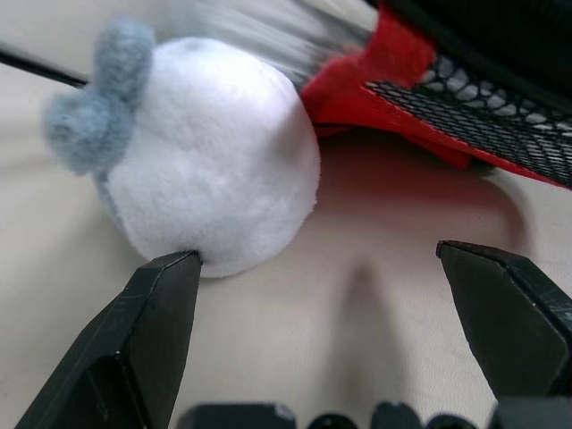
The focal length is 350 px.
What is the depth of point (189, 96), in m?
0.089
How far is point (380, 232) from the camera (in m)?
0.145
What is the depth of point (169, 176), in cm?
9.1
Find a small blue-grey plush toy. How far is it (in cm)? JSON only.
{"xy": [191, 134], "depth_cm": 9.0}
